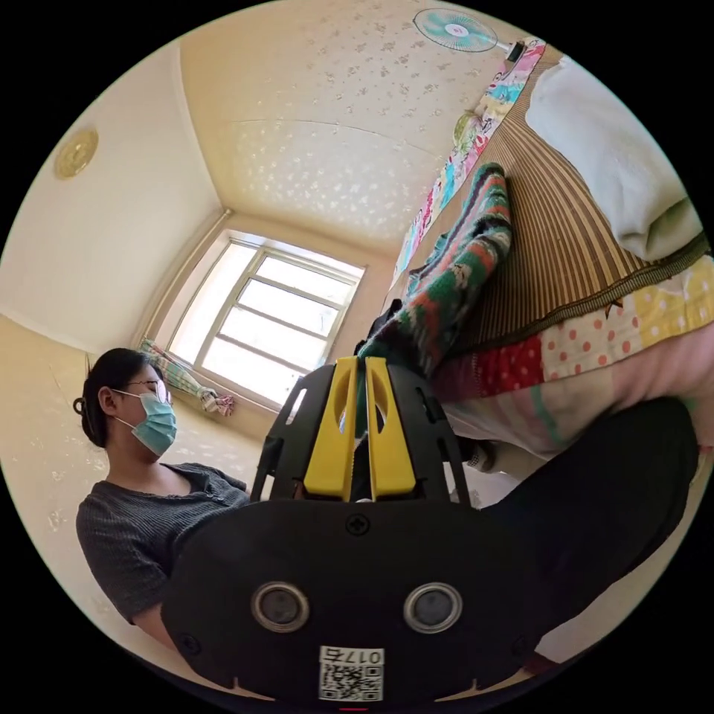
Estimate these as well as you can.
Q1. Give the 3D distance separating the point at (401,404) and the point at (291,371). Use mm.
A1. Close to 2282 mm.

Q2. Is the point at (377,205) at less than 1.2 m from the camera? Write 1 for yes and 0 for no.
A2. 0

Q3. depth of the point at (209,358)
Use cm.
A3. Roughly 215.0 cm from the viewpoint.

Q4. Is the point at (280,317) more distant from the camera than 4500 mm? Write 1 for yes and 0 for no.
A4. 0

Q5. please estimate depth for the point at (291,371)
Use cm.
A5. The camera is 224.3 cm from the point at (291,371).

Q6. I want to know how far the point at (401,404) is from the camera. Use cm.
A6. 8.6 cm from the camera.

